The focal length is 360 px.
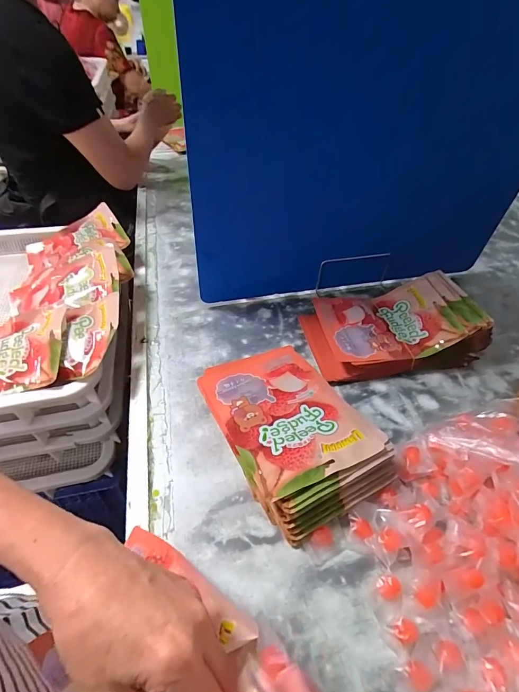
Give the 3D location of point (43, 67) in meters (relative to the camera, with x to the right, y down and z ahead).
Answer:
(-0.423, -0.546, 0.698)

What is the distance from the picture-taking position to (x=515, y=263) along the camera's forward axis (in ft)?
2.72

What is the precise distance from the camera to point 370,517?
411mm

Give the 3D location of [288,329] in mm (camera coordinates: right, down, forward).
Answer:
(53, -29, 650)

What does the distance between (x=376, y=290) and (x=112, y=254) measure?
20.80 inches

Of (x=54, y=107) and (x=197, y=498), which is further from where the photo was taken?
(x=54, y=107)

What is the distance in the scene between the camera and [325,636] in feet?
1.13

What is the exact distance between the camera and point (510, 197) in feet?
2.15

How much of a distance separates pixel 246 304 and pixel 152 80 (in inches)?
77.15

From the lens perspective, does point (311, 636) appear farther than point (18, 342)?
No

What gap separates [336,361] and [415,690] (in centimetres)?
35.8

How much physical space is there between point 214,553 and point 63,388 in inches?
11.87

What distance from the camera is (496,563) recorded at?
0.36m

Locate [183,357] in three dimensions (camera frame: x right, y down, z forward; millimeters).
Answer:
(-126, 19, 593)

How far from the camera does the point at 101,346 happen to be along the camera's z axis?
528mm

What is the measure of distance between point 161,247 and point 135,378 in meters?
0.40

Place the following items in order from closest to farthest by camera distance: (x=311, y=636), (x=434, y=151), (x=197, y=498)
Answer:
(x=311, y=636) → (x=197, y=498) → (x=434, y=151)

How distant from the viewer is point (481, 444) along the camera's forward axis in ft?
1.31

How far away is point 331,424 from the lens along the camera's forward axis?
44.9cm

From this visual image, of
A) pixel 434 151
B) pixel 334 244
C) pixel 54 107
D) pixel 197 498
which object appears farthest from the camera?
pixel 54 107

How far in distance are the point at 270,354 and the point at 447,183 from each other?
408 millimetres

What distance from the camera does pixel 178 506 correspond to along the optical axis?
0.42 meters

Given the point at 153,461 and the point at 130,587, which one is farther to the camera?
the point at 153,461
